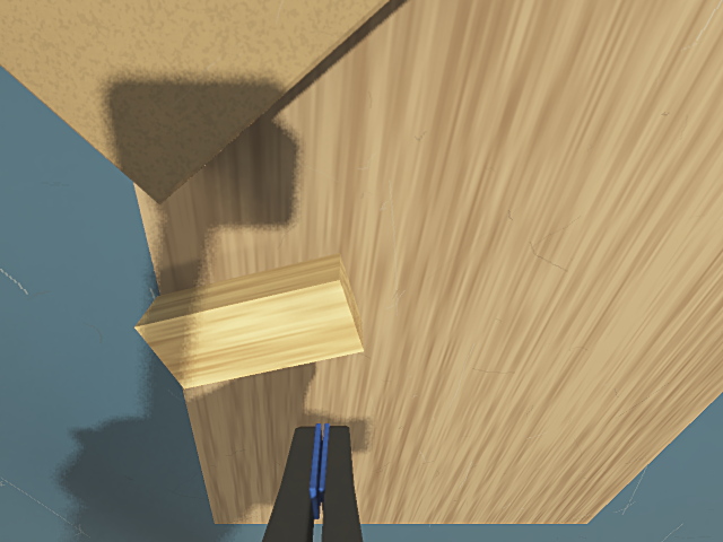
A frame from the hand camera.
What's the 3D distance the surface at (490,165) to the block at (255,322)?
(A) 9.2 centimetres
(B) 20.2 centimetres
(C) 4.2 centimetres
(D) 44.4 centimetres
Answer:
A
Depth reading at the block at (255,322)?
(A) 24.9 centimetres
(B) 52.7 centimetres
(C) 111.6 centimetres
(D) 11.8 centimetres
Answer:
D
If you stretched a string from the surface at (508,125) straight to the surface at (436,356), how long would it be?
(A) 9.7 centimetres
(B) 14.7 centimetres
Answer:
A
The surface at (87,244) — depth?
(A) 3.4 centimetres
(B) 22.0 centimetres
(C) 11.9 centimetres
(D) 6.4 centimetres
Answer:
C
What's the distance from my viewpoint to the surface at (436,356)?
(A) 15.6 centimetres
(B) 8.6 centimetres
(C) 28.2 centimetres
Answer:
A
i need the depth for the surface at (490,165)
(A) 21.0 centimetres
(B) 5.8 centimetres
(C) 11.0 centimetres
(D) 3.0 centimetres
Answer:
C
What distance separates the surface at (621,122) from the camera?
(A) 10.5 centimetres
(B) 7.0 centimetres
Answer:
A
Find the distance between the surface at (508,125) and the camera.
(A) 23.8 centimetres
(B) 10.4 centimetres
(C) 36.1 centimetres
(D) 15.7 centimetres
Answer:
B
